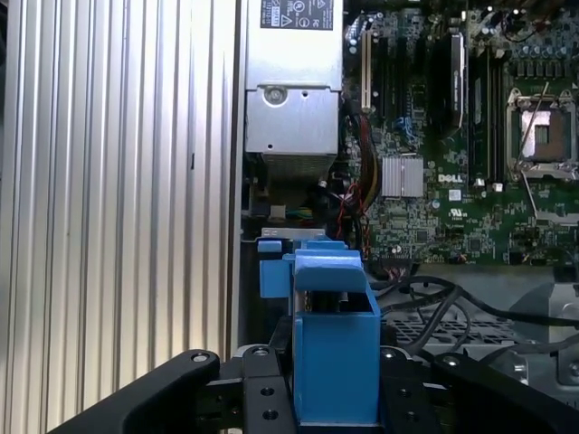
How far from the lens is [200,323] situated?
39.7 cm

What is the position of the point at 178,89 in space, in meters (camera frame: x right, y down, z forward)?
(-0.127, -0.152, 0.409)

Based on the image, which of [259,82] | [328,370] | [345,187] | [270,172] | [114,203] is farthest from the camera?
[114,203]

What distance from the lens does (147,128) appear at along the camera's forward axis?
0.406 m

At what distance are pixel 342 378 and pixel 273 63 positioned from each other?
211 millimetres

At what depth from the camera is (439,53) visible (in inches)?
14.24

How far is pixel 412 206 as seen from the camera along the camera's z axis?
38.6 centimetres

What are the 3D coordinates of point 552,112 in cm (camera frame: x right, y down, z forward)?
(29.0, -12.0, 39.0)

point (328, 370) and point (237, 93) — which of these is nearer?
point (328, 370)

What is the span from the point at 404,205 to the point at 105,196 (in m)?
0.332

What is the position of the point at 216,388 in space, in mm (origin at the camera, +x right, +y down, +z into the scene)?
(-20, 46, 99)

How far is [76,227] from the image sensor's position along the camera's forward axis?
399 millimetres

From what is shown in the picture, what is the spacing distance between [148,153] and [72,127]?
3.64 inches

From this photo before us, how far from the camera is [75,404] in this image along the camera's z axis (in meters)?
0.387

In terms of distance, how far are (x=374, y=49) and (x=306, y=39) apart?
0.577 feet

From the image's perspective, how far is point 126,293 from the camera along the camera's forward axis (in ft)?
1.301

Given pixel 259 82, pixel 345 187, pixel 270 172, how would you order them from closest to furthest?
1. pixel 259 82
2. pixel 270 172
3. pixel 345 187

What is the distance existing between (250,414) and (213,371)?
2.5cm

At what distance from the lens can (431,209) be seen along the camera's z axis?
38.6cm

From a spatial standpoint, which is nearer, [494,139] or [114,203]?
[494,139]

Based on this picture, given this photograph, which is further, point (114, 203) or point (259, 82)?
point (114, 203)

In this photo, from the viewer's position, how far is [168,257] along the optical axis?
400 mm

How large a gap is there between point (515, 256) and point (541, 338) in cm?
10.3
